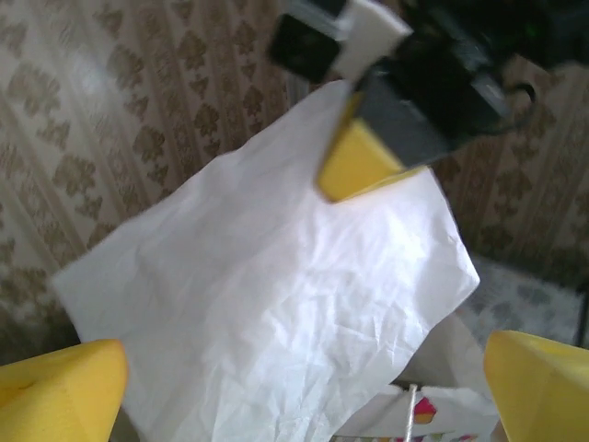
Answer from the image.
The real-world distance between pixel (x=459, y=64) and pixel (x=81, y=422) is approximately 20.0 cm.
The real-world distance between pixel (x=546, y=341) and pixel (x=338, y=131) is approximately 13.5 cm.
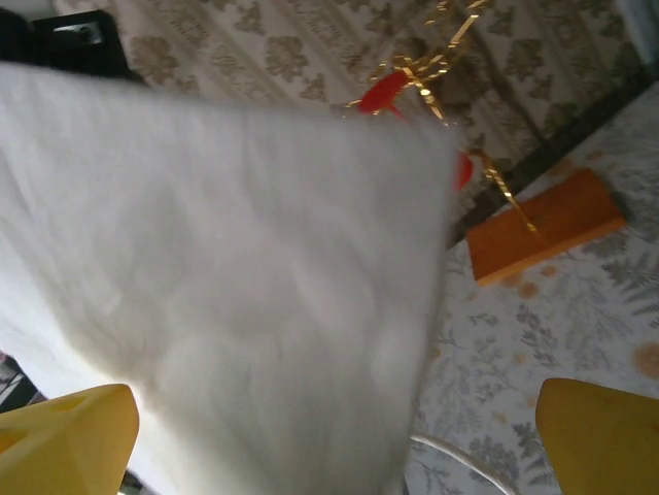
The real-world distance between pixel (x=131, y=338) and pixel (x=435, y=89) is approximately 66.1 cm.
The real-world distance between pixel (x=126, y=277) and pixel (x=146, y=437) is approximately 4.7 cm.
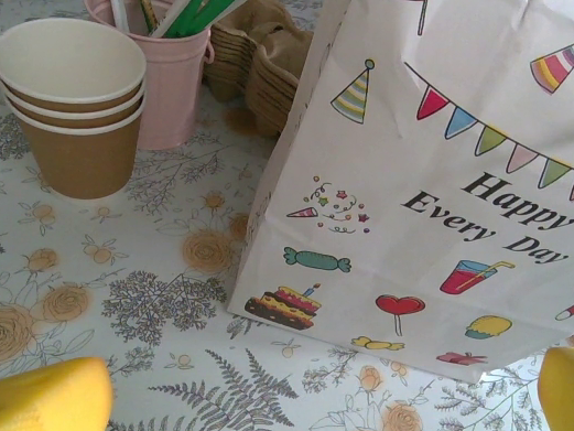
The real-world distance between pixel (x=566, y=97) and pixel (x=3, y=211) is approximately 36.8 cm.
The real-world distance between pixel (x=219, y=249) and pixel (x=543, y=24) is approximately 27.7 cm.
